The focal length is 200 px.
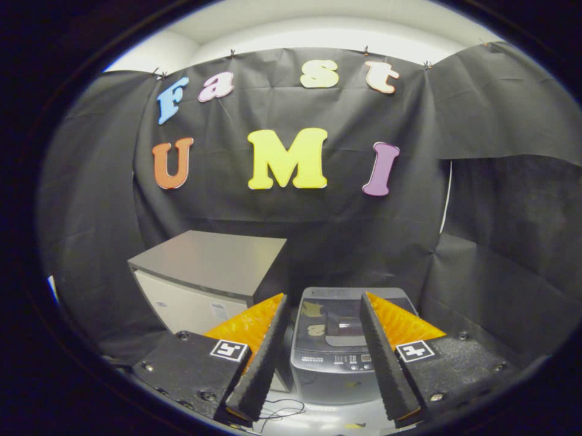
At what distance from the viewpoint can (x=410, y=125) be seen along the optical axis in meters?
0.72

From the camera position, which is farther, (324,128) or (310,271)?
(310,271)

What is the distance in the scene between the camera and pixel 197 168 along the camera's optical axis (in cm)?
90.8

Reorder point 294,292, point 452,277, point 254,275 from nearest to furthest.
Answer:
point 254,275 → point 452,277 → point 294,292

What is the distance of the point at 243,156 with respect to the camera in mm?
870

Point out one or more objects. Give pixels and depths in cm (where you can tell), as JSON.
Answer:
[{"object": "thin wire", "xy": [280, 412]}, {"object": "cabinet", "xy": [208, 284], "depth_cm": 34.7}, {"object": "floor", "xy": [323, 418]}, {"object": "washer", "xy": [332, 363], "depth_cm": 33.2}]

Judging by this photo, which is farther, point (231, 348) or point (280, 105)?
point (280, 105)

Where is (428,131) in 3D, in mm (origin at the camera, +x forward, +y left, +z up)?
(674, -635, 495)

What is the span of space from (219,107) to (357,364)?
4.184 feet

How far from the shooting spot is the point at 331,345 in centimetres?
39.8

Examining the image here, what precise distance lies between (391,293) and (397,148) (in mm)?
747

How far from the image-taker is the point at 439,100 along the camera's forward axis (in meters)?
0.56

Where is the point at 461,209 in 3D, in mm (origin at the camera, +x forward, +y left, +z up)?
(623, -745, 51)

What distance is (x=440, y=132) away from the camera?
0.63 metres

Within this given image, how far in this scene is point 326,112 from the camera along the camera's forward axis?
0.77m

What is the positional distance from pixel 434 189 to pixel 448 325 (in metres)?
0.78

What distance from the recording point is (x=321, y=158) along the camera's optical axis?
0.83m

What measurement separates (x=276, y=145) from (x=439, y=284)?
1095 millimetres
